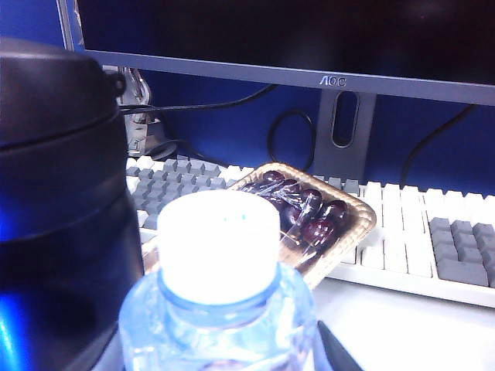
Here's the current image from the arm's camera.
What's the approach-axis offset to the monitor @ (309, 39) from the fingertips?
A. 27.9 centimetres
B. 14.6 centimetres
A.
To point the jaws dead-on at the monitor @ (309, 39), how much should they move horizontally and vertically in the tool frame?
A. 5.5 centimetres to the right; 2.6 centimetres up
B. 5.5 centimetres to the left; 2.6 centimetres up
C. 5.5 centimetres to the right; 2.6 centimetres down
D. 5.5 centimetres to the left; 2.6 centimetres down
A.
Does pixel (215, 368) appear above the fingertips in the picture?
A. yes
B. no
B.
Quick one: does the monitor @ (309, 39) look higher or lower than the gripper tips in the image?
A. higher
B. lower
A.
